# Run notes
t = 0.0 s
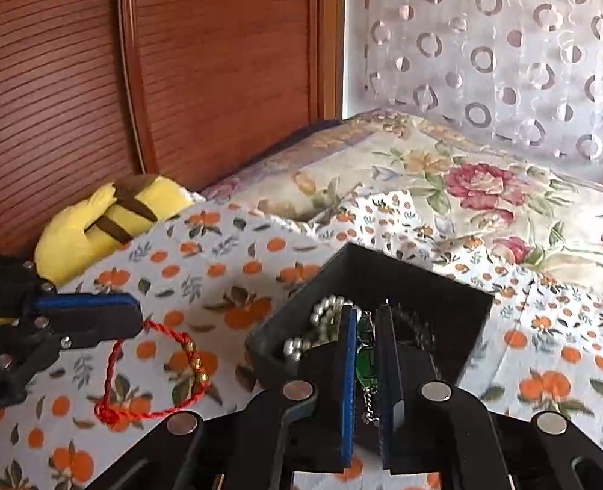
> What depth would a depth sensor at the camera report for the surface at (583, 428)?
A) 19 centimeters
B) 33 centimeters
A
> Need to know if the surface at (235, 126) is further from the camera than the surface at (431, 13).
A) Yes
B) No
B
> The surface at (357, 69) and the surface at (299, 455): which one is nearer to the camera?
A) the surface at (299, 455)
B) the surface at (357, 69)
A
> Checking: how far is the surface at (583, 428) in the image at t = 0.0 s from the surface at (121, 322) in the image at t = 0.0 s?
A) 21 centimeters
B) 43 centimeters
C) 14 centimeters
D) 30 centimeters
D
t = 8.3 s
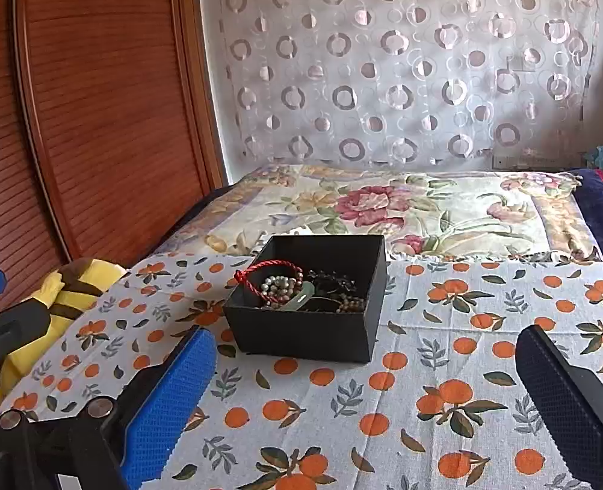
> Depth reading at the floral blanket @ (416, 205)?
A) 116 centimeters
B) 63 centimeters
A
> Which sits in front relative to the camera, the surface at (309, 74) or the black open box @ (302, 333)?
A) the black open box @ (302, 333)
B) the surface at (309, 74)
A
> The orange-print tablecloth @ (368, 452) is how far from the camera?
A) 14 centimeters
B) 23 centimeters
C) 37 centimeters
B
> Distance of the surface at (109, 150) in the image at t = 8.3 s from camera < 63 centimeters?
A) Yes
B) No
B
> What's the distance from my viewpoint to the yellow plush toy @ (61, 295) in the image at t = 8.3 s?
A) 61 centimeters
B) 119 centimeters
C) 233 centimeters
A
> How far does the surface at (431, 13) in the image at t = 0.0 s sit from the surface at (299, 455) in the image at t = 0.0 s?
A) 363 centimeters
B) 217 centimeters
B
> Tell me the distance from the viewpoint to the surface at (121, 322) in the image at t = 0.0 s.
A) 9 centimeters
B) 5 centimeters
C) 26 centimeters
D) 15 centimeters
D
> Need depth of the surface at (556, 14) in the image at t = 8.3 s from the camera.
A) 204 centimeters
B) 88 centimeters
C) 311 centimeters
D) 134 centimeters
D
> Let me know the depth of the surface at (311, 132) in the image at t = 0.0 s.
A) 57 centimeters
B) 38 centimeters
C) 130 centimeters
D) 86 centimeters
C
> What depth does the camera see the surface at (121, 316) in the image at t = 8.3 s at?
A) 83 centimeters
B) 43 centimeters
B
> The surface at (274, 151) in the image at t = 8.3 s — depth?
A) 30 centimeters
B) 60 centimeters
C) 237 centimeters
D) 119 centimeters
C
